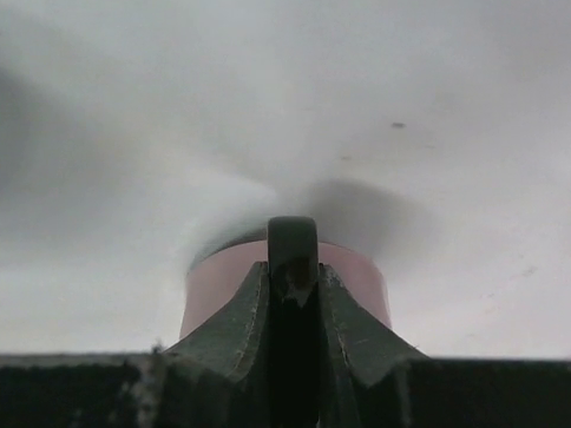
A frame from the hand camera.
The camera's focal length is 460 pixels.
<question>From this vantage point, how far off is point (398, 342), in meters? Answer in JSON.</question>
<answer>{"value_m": 0.082}</answer>
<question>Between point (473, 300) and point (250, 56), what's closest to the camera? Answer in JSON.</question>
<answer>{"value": "point (250, 56)"}</answer>
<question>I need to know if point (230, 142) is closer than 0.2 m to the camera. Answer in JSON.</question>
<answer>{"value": true}</answer>
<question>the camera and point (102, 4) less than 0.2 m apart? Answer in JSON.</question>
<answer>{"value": true}</answer>
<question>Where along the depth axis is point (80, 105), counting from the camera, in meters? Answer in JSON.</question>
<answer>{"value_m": 0.125}</answer>
